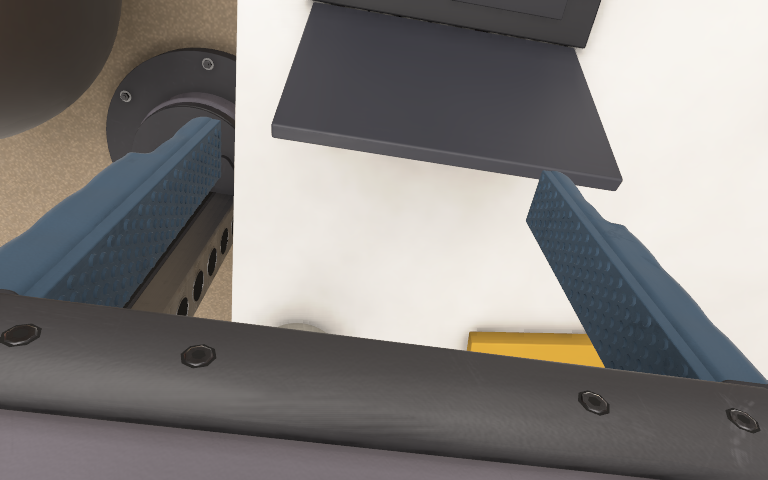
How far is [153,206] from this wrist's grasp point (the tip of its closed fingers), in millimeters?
93

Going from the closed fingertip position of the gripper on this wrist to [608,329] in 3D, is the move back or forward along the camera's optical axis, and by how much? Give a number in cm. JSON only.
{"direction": "back", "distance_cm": 6.7}

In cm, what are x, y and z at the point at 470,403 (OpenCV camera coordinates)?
(1.2, 2.3, 7.2)

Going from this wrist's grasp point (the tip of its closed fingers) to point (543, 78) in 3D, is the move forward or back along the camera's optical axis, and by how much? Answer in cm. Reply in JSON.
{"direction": "forward", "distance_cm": 20.9}

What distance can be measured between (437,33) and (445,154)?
161 mm

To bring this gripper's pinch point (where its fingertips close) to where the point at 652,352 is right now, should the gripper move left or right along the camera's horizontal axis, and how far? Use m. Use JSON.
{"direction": "right", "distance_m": 0.065}

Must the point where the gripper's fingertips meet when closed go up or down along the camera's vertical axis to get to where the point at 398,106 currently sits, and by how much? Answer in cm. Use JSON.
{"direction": "up", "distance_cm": 6.8}

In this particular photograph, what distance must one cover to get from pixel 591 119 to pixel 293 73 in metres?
0.23

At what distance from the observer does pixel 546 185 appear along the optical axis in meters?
0.20

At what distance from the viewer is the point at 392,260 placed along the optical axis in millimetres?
589

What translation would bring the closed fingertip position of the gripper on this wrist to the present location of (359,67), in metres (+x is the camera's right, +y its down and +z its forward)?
(-0.018, -0.104, 0.178)

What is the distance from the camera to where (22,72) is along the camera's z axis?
72.2 cm

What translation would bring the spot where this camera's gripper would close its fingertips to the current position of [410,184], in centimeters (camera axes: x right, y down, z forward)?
(3.0, -3.2, 33.6)

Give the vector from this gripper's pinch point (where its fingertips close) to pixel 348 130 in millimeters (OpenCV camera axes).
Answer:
(-22, -45, 126)

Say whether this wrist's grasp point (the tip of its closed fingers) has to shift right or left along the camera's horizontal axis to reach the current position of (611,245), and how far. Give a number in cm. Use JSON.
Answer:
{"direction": "right", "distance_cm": 6.9}

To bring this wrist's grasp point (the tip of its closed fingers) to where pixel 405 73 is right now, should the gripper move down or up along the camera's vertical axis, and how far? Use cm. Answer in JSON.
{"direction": "up", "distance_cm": 10.1}

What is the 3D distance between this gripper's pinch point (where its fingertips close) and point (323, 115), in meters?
0.15

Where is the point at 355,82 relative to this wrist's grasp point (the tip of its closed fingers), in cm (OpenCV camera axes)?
(-2.0, -8.8, 16.4)

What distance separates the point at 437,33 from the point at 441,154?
16.1 cm

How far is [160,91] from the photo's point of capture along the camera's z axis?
1.16 meters
